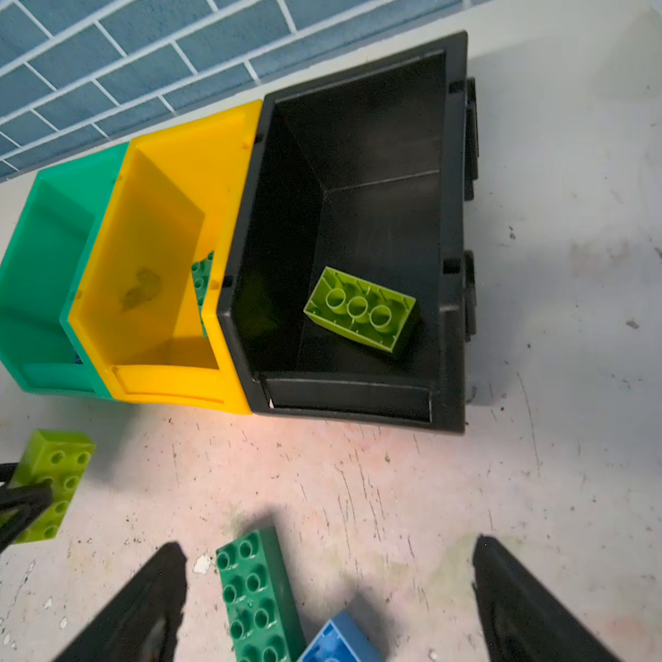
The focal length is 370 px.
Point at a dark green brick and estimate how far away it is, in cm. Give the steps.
Pixel: (254, 591)
Edges: (226, 608), (291, 591)
Apparent span = √((291 - 226)² + (608 - 591)²) = 67 px
Actual span ≈ 3.7 cm
Depth = focal length × actual span / apparent span = 370 × 3.7 / 67 = 20.4 cm
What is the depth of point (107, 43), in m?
0.396
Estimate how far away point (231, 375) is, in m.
0.214
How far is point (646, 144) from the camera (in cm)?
21.3
